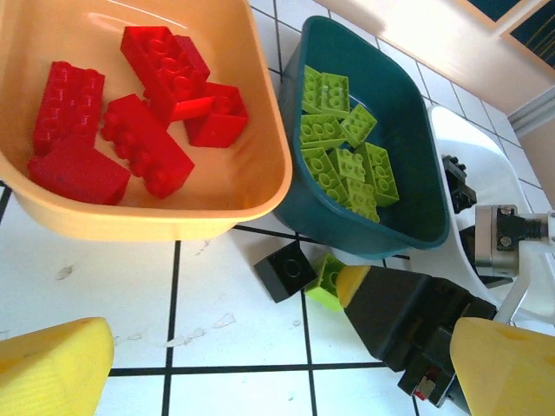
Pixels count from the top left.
What's the distance to the surface at (234, 19) from the camera position?
Options: 29.5 cm | 13.5 cm | 6.2 cm
29.5 cm

how far between the surface at (234, 19) and the orange tub at (260, 186)
Options: 16.0 cm | 24.1 cm
16.0 cm

Roughly how far is the surface at (170, 367) from the surface at (287, 106) in the actual scene?
Options: 38.1 cm | 21.0 cm
21.0 cm

What distance is there between the surface at (310, 103) and the surface at (441, 294)?
Options: 34.3 cm | 71.7 cm | 23.7 cm | 49.6 cm
23.7 cm

How much distance separates the camera from the surface at (287, 106)?
Options: 28.4 cm | 61.1 cm | 131.7 cm
28.4 cm

How far does the orange tub at (260, 186) lie from the point of view of this shot?
Options: 42.5 cm | 24.2 cm | 13.8 cm | 7.8 cm
24.2 cm

how far is it the surface at (207, 196) to the surface at (409, 164)
Options: 12.0 cm | 76.1 cm | 22.2 cm | 41.1 cm
22.2 cm

i need the depth for the surface at (409, 164)
Options: 36.1 cm | 19.4 cm
36.1 cm

